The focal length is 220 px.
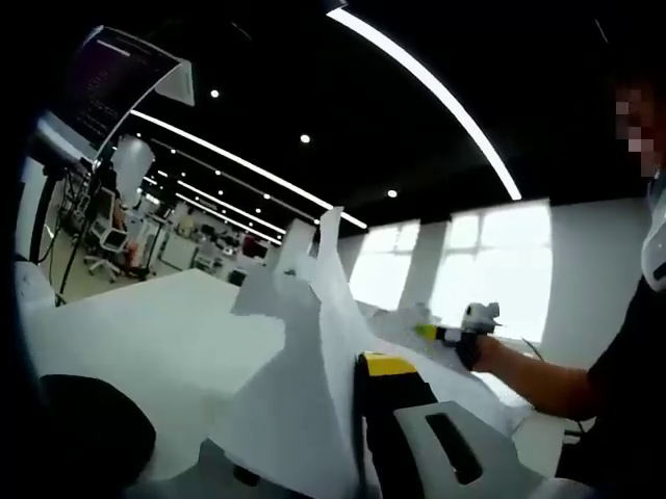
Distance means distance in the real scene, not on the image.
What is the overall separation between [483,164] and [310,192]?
3.184 meters

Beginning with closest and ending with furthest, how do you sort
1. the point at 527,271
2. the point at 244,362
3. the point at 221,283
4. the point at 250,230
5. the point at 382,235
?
the point at 244,362 → the point at 221,283 → the point at 527,271 → the point at 382,235 → the point at 250,230

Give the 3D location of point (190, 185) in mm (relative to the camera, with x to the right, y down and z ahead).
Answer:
(-4931, -1974, 5153)

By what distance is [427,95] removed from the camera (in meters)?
1.802

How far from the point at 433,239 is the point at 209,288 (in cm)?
358.9

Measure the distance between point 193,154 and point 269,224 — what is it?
3158mm

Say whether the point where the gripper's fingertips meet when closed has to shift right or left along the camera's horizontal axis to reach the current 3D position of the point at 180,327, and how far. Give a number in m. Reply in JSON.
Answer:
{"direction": "left", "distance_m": 0.237}

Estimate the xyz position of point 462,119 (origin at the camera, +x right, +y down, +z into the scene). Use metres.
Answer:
(0.973, -1.158, 1.504)

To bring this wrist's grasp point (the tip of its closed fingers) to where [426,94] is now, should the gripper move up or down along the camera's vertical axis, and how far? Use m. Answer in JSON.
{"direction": "up", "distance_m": 1.702}

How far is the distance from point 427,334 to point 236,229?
6715 millimetres

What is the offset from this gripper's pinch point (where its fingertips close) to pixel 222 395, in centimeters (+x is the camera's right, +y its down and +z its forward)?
(-11.4, 8.0, 1.3)

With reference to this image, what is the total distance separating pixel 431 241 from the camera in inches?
144.54

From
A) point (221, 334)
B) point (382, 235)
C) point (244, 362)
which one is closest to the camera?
point (244, 362)

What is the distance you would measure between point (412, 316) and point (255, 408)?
375mm

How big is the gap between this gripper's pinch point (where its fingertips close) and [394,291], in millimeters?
3884

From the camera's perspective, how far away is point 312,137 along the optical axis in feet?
9.891

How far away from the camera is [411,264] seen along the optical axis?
3825mm

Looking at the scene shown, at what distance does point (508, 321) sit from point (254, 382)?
2.779 m

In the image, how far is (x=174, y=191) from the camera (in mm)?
4958

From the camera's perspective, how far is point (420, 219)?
13.597ft

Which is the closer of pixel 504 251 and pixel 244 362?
pixel 244 362

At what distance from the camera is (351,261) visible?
558.9 cm

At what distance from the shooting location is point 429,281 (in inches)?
131.65

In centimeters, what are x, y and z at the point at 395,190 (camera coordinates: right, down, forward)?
(72.6, -98.7, 351.3)

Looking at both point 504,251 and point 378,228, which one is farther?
point 378,228

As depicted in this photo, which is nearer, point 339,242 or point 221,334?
point 221,334

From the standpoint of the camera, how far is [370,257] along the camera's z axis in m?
4.948
